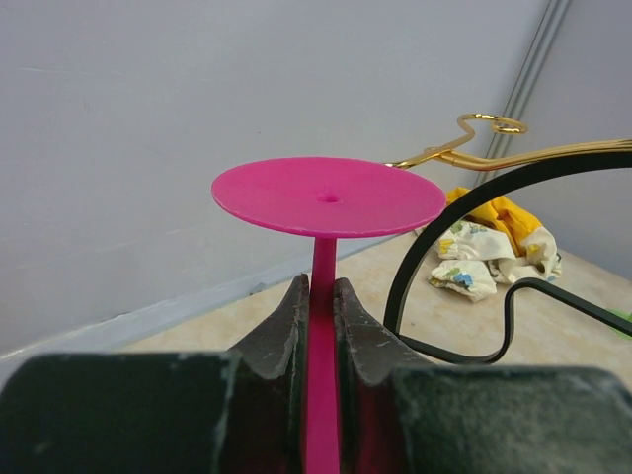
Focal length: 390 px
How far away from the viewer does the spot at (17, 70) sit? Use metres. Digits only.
0.246
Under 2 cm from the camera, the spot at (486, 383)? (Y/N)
N
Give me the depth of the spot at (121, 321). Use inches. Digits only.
15.1
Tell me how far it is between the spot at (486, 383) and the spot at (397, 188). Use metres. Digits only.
0.100
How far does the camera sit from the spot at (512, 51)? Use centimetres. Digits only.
72.4
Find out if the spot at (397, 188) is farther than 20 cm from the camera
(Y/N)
N
